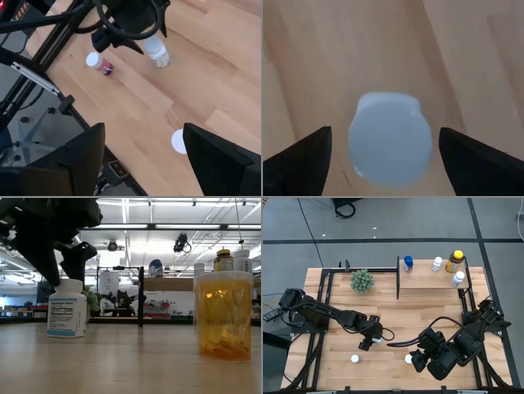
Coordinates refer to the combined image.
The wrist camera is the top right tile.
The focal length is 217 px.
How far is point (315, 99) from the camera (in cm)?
18.7
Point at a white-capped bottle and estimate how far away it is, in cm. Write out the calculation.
Location: (390, 139)
Edges: (348, 139), (432, 139)
Span in the image = 432 - 348 = 84 px
Real span ≈ 3.9 cm
Depth = focal length * real span / span in the image = 217 * 3.9 / 84 = 10.1 cm
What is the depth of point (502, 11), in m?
0.19
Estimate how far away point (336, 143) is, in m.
0.18
